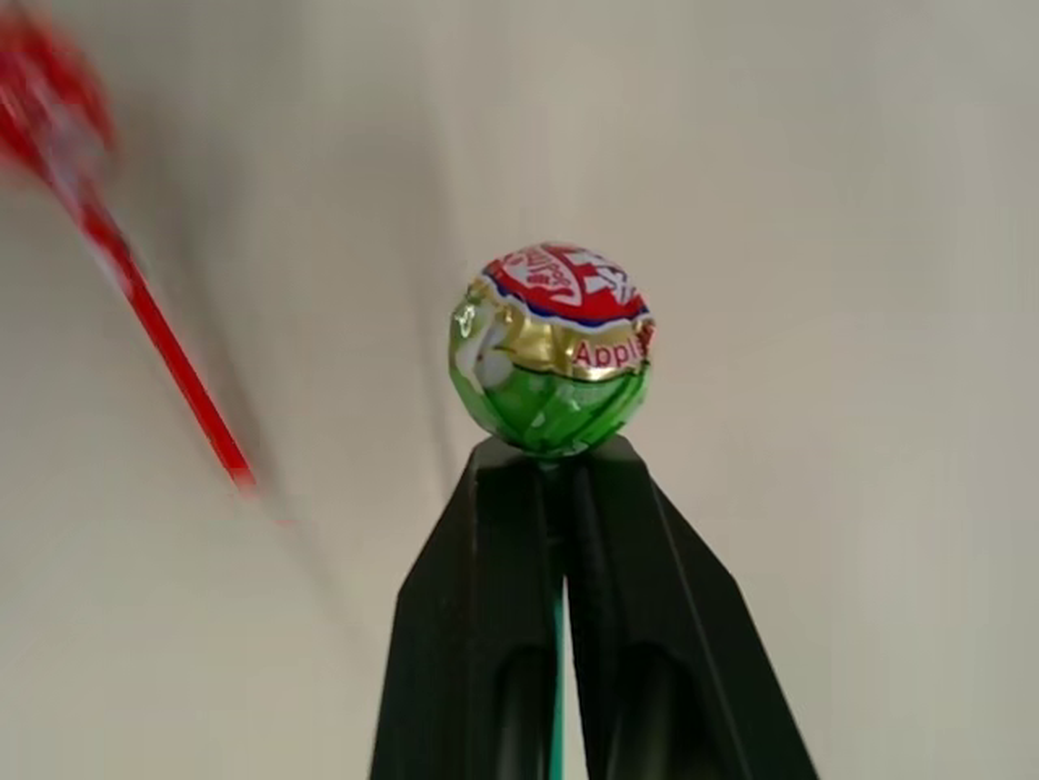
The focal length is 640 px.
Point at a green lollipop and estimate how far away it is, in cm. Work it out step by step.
Location: (554, 371)
Endpoints: (461, 299), (643, 396)
Apparent size = √((643 - 461)² + (396 - 299)²) = 206 px
Real size ≈ 2.6 cm
Depth = focal length · real size / apparent size = 640 · 2.6 / 206 = 8.1 cm
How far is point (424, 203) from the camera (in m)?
0.146
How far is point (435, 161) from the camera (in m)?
0.148
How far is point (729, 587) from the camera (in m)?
0.067
